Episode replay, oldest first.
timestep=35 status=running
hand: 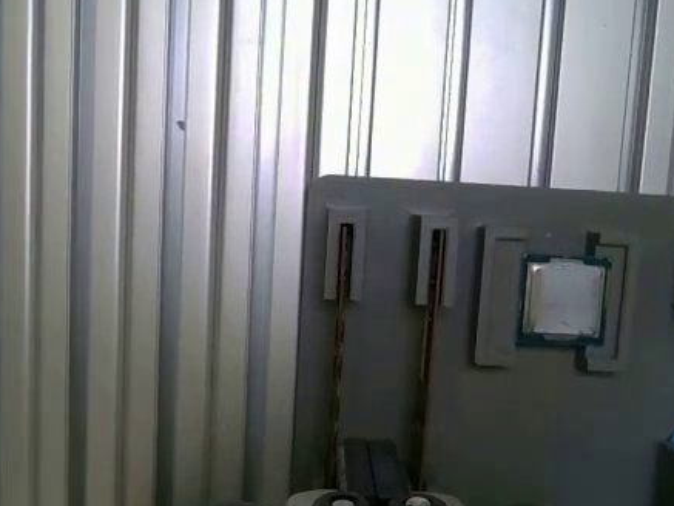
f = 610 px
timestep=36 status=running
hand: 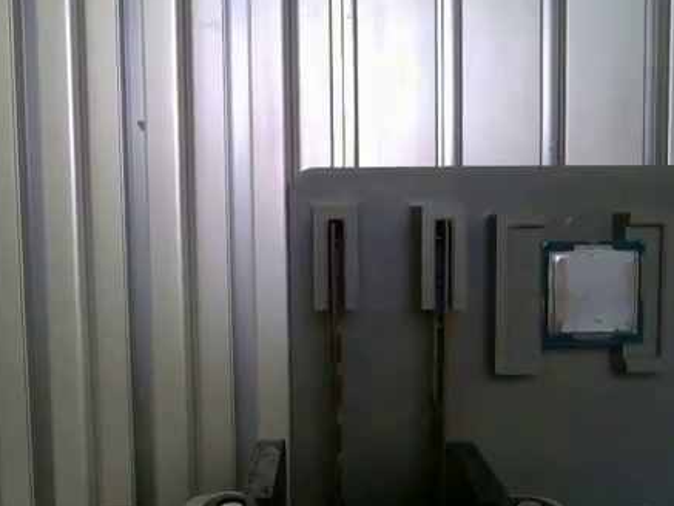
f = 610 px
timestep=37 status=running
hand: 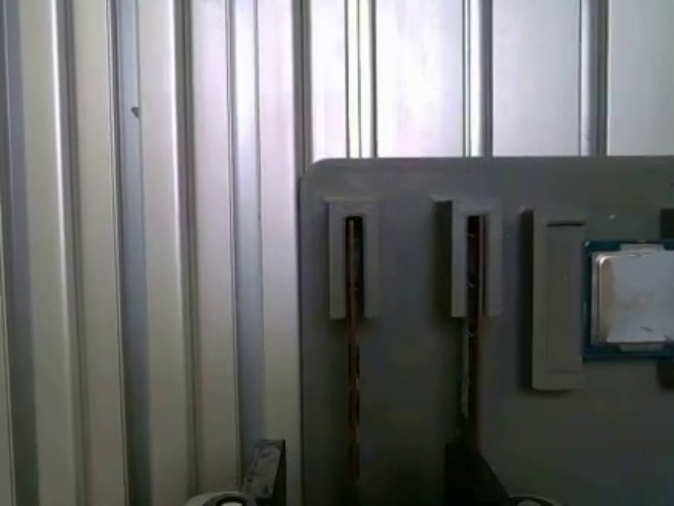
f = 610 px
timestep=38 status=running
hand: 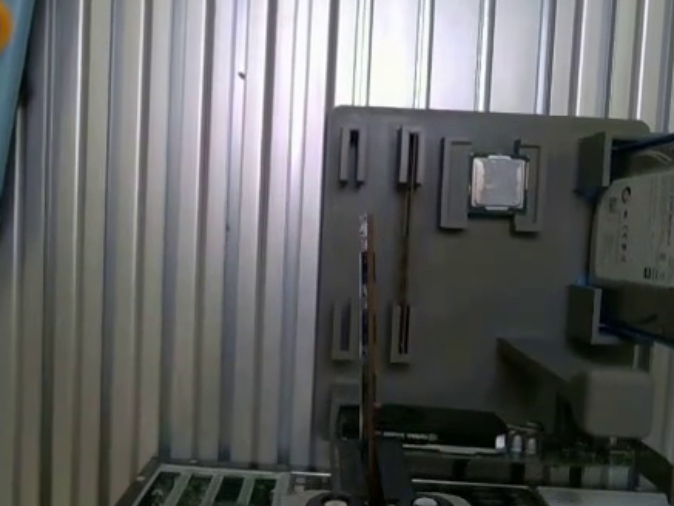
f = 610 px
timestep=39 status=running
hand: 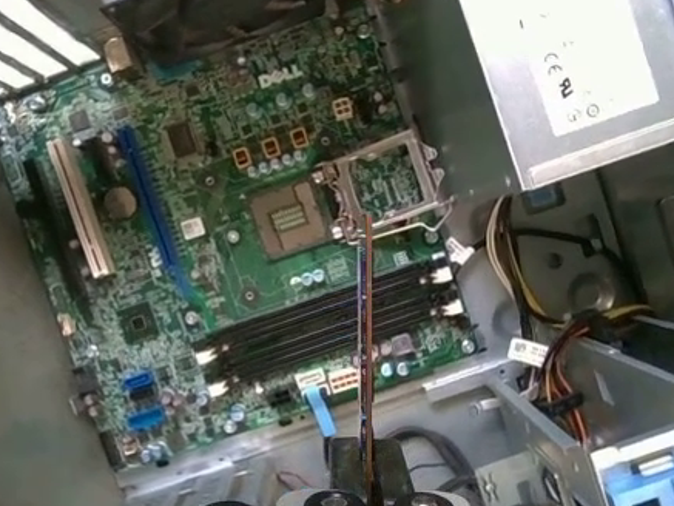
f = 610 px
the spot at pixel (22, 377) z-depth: 13 in
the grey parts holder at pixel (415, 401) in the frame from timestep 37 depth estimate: 8 in
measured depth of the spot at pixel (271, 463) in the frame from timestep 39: 15 in
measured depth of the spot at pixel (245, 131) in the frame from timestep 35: 10 in
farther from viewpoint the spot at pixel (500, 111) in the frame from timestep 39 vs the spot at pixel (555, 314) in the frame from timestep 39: the spot at pixel (555, 314) in the frame from timestep 39
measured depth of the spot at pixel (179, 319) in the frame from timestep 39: 15 in
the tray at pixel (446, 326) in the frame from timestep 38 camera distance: 15 in
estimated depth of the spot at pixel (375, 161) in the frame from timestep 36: 9 in
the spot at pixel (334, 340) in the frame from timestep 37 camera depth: 8 in
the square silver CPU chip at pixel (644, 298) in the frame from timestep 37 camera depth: 8 in
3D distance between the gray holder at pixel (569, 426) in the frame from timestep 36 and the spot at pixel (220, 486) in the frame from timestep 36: 5 in
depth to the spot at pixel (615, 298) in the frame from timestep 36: 8 in
